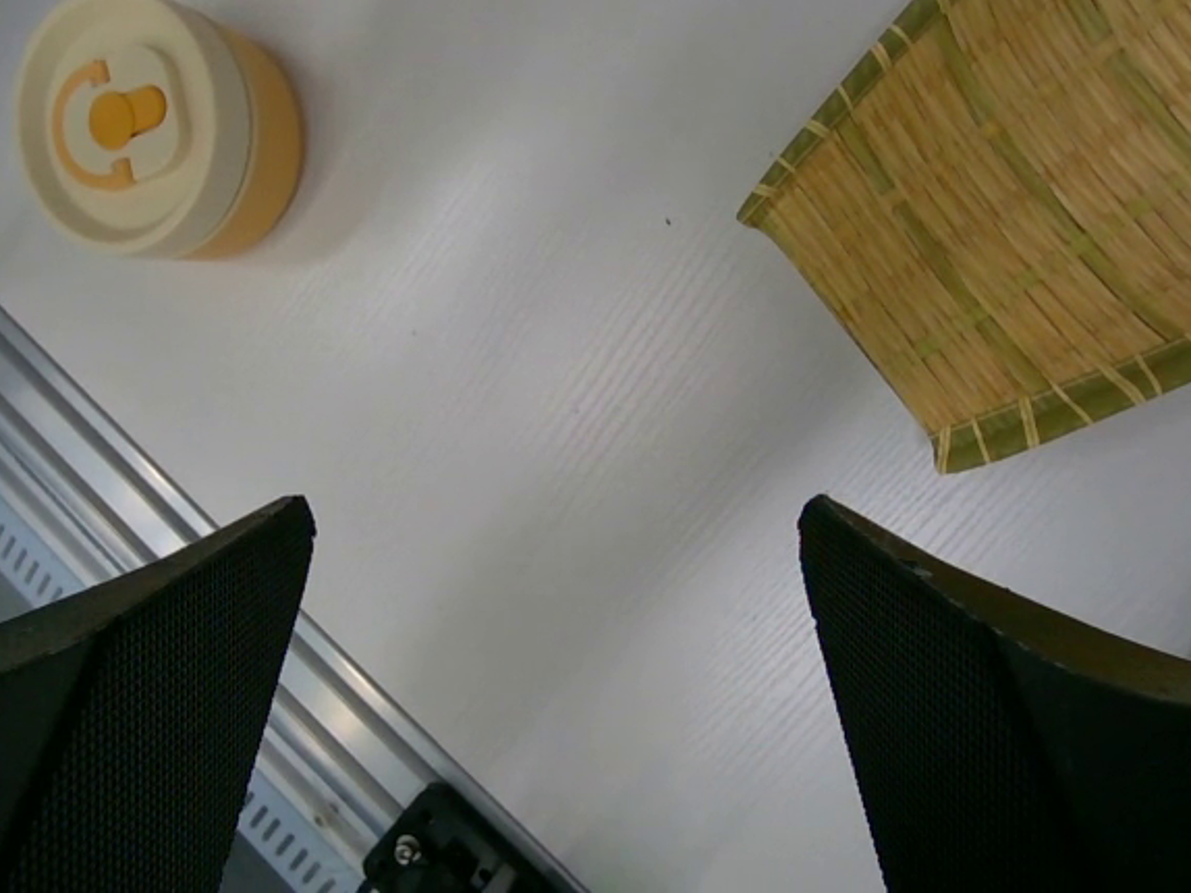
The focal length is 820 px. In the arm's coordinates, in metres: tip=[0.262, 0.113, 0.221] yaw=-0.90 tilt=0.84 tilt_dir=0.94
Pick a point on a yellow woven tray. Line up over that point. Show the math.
Yellow woven tray: at (1007, 198)
Spot straight below the gripper: (698, 416)
Gap right in the picture ~ 0.114 m
Gap up in the picture ~ 0.086 m
Picture right, in the arm's axes = (cos(yaw), sin(yaw)) = (cos(-0.90), sin(-0.90)) = (0.622, -0.783)
Picture up, in the arm's axes = (-sin(yaw), cos(yaw)) = (0.783, 0.622)
Move = gap right * picture right + gap up * picture up = 0.114 * (0.622, -0.783) + 0.086 * (0.783, 0.622) = (0.138, -0.036) m
New position = tip + move = (0.262, 0.113) + (0.138, -0.036) = (0.400, 0.077) m
Length of the move = sqrt(0.138**2 + (-0.036)**2) = 0.143 m
Lined up before the move (within 0.02 m)? 0.143 >= 0.02, so no
